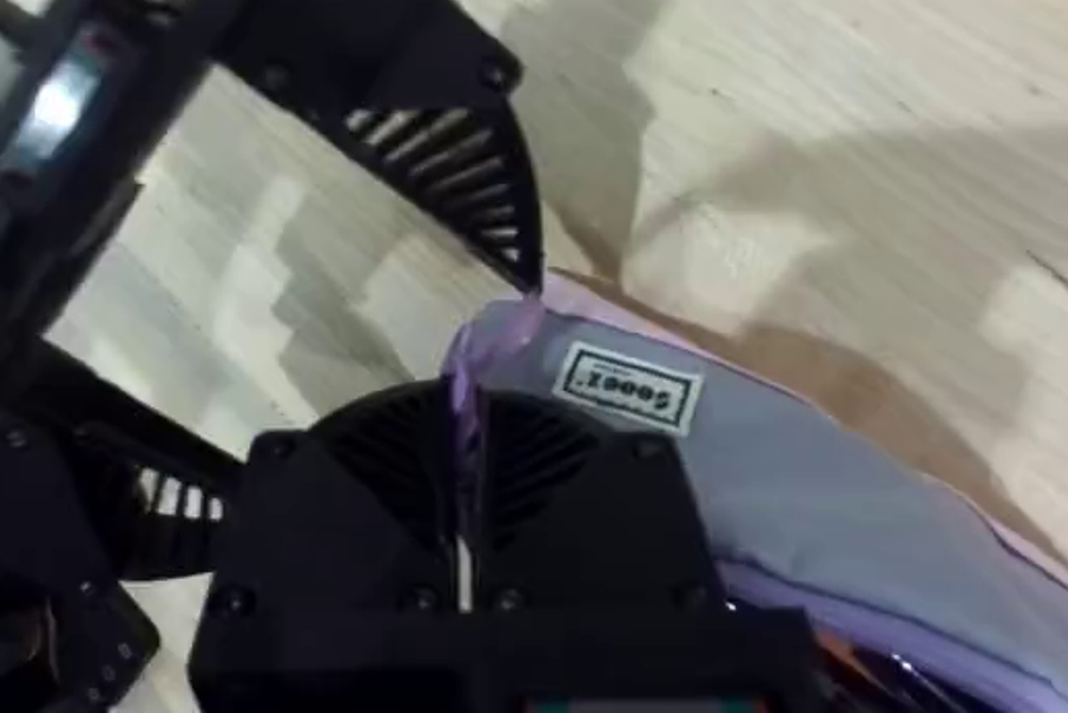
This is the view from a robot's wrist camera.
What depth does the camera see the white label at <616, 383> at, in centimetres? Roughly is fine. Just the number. 19
